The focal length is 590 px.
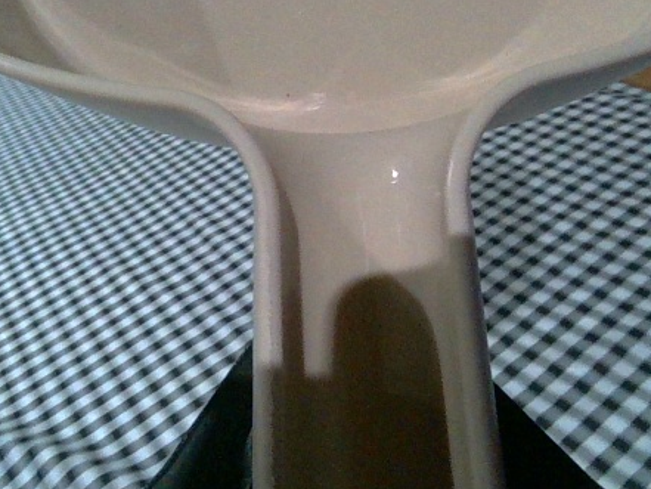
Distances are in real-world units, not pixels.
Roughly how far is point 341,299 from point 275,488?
27 mm

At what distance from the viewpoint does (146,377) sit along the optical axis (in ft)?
1.55

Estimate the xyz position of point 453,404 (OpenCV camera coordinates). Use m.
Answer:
(0.016, 0.020, 0.076)

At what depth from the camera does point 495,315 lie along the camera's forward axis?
0.46m

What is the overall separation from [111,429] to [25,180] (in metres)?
0.43

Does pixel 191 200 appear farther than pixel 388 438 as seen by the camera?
Yes

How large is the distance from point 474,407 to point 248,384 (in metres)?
0.03

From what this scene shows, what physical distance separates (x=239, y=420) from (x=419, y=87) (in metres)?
0.10

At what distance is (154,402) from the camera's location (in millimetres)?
455

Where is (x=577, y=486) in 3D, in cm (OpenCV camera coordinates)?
(2.8, 2.7, 6.8)

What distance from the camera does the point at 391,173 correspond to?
95mm

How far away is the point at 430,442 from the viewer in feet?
0.26

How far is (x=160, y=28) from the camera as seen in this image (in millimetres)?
153

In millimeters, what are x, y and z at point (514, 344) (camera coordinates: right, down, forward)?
(138, 73, 441)

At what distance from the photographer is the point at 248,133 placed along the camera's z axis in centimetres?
8.1

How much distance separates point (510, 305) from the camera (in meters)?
0.47

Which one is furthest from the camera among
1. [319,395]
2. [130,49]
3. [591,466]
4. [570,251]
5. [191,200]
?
[191,200]

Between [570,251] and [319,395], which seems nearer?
[319,395]

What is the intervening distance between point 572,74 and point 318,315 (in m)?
0.05

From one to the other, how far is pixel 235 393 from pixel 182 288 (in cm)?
48.0

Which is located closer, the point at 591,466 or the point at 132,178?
the point at 591,466

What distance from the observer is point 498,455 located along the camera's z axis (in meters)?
0.07

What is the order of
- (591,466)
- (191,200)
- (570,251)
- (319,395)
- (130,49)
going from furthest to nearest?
(191,200) → (570,251) → (591,466) → (130,49) → (319,395)
